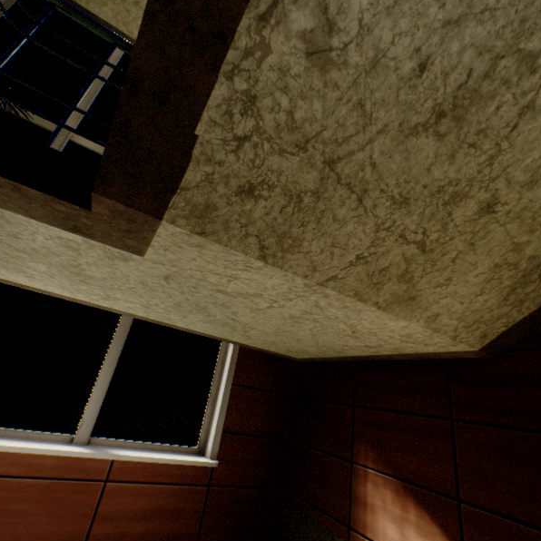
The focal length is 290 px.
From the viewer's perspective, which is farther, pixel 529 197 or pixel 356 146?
pixel 529 197

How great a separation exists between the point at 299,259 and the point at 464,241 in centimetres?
83

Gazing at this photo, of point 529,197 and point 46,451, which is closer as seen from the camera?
point 529,197

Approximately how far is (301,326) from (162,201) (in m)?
1.52

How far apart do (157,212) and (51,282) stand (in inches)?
72.4

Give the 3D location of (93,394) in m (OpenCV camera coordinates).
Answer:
(-1.75, 1.22, 2.87)

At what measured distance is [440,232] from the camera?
1376 millimetres

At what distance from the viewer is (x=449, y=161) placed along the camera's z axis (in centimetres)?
116

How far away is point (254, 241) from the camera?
1.26m

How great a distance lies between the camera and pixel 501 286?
1.68 meters

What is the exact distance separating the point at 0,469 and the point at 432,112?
12.2ft

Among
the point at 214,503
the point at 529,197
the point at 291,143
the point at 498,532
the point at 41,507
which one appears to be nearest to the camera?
the point at 291,143

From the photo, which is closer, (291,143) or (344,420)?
(291,143)

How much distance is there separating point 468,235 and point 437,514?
6.80ft

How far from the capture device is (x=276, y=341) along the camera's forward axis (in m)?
3.02

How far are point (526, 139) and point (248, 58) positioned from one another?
112 centimetres

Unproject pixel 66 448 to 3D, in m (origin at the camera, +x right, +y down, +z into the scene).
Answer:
(-1.77, 1.54, 2.53)

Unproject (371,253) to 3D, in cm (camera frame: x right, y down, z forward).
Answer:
(48, -8, 139)

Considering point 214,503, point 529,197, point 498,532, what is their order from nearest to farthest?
point 529,197 < point 498,532 < point 214,503

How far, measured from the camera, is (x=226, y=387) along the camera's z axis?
11.2ft

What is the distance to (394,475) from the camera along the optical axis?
98.1 inches

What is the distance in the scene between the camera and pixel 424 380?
8.33 ft

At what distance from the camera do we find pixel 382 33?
866 millimetres
